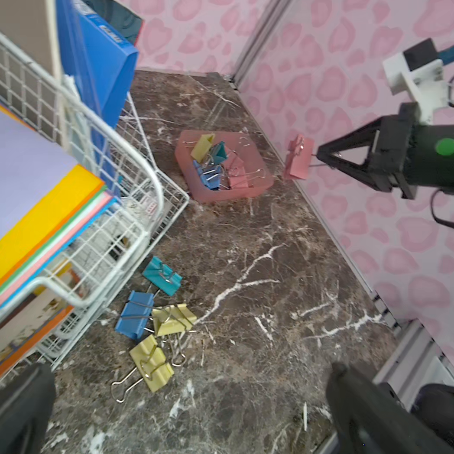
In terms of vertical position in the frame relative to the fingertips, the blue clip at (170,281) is further up.
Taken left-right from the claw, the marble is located 0.148 m to the right.
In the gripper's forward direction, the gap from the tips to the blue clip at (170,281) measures 0.226 m.
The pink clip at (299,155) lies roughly 0.315 m from the fingertips.
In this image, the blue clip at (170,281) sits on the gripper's left.
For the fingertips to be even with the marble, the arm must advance 0.307 m.
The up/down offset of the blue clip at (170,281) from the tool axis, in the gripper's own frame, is 0.148 m down.
